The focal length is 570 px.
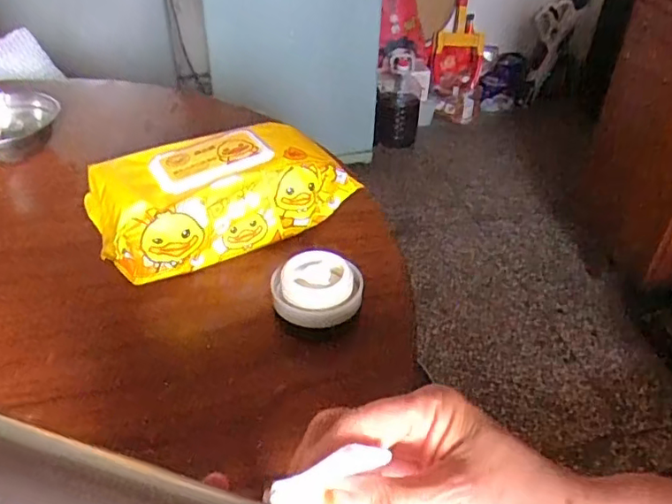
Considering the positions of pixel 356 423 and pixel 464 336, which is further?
pixel 464 336

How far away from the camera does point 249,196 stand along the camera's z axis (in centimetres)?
46.3

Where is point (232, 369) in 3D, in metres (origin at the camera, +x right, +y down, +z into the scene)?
(-0.072, 0.082, 0.404)

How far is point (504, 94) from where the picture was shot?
2.471 meters

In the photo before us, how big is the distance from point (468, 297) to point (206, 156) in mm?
1211

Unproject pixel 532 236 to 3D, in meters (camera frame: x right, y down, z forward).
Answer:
(0.626, -0.049, 1.830)

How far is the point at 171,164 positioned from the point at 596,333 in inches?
52.30

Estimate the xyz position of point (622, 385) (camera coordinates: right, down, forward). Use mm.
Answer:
(658, 306, 1323)

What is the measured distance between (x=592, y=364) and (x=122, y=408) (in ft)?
4.190

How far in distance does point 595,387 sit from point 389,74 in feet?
4.678

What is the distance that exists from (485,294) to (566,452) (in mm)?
488

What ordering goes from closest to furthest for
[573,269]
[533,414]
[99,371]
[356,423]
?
[356,423], [99,371], [533,414], [573,269]

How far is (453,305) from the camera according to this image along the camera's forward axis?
1.551m

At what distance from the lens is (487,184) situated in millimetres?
2038

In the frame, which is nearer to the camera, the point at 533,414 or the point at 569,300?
the point at 533,414

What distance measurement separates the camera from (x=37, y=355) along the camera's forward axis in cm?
39.9

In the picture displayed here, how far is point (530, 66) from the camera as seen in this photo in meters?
2.536

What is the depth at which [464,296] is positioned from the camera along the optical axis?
157.5cm

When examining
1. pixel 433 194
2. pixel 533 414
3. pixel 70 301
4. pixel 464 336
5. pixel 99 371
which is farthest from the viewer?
pixel 433 194

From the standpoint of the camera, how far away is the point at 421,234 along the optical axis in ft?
5.946

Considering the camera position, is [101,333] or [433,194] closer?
[101,333]

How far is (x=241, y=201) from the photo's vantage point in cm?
46.4

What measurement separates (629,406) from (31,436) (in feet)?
4.392
